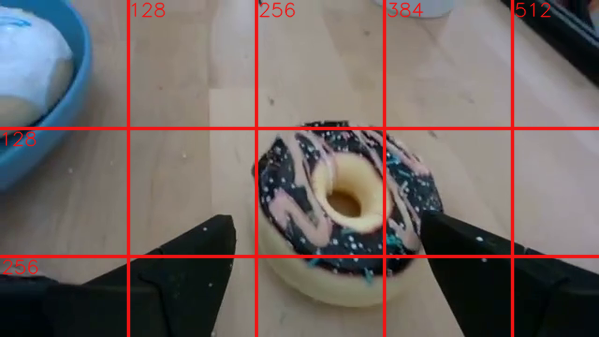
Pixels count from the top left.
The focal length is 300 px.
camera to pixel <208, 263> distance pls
Close to 7.9 cm.
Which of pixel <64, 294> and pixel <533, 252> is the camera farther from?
Pixel <533, 252>, by depth.
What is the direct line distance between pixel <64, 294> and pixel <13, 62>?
Around 12.8 cm, point to point.
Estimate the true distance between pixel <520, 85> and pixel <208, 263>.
About 23.2 cm apart.
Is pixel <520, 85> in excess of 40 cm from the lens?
No.
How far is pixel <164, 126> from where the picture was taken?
About 14.8 cm.
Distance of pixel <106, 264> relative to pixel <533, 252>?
Roughly 13.2 cm.
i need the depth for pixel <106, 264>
Somewhere near 10.8 cm.
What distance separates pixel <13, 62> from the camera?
Around 11.7 cm.
